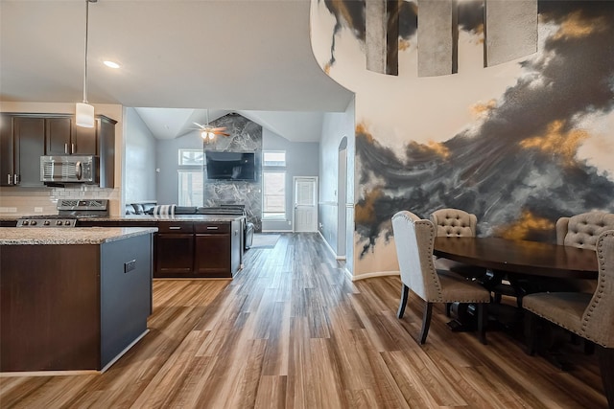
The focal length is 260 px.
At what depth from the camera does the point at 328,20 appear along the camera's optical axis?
3422 millimetres

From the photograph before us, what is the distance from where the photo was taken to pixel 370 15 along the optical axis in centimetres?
407

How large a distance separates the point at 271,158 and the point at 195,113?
9.64 feet

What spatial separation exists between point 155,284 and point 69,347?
204 cm

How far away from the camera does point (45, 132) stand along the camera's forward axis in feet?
13.5

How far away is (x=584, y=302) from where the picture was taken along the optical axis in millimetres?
1753

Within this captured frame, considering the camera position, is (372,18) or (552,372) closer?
(552,372)

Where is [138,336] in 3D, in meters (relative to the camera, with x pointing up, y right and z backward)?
(-1.09, -1.39, -2.16)

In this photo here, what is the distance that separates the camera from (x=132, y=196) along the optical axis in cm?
775

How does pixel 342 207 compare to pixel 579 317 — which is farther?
pixel 342 207

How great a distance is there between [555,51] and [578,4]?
624 mm

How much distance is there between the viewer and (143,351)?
2000mm

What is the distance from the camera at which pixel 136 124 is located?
8.03m

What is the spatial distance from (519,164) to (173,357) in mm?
4908

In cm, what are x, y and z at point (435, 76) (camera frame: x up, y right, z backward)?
(203, 202, -414)

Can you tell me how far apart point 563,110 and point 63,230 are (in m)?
5.92

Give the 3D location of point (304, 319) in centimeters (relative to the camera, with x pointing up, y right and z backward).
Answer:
(-113, -2, -258)

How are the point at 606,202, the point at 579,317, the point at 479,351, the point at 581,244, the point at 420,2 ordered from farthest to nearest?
the point at 420,2 > the point at 606,202 > the point at 581,244 > the point at 479,351 > the point at 579,317

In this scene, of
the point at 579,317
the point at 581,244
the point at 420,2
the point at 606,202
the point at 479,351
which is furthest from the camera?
the point at 420,2

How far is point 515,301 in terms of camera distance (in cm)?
316

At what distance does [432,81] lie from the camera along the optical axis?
4148 millimetres

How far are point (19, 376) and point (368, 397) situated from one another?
2.21 metres

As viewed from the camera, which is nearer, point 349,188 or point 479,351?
point 479,351
